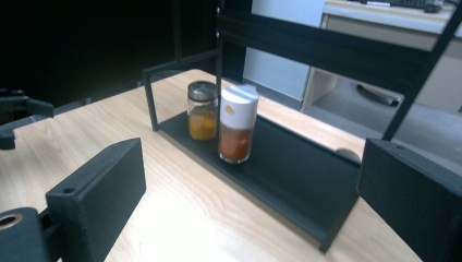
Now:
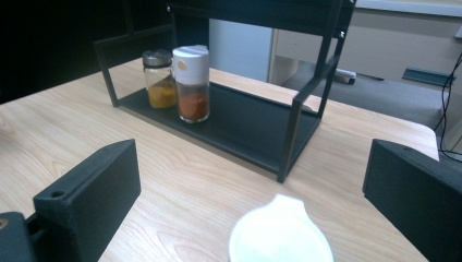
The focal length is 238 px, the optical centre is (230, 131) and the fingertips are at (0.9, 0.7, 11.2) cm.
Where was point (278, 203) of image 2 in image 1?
out of view
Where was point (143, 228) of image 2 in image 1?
out of view
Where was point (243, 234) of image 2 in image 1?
out of view
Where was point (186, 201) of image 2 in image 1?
[220, 260]
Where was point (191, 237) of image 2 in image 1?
out of view
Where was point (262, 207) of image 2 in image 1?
out of view
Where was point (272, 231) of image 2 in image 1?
out of view
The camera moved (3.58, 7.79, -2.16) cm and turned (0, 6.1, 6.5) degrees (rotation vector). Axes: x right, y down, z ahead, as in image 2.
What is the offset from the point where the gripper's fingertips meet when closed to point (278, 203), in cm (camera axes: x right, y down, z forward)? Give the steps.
Match in image 1: out of view, so can't triangulate
Depth by eye ≈ 16.1 cm
Right of the camera = (x − centre x) × depth / focal length = (278 − 230) × 16.1 / 238 = 3.2 cm
Down from the camera = (y − centre y) × depth / focal length = (203 − 131) × 16.1 / 238 = 4.9 cm
From the fingertips = (right, down, depth) − fingertips = (3.2, 4.9, 16.1) − (0.9, 0.7, 11.2) = (2.3, 4.2, 4.9) cm
Would closing now pinch that exact spot? no
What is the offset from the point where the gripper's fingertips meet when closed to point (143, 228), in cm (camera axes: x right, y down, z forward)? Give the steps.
Match in image 1: out of view, so can't triangulate
Depth by eye ≈ 30.3 cm
Right of the camera ≈ -11.2 cm
Down from the camera ≈ 12.5 cm
From the fingertips = (right, down, depth) − fingertips = (-11.2, 12.5, 30.3) − (0.9, 0.7, 11.2) = (-12.1, 11.8, 19.1) cm
Would closing now pinch that exact spot? no
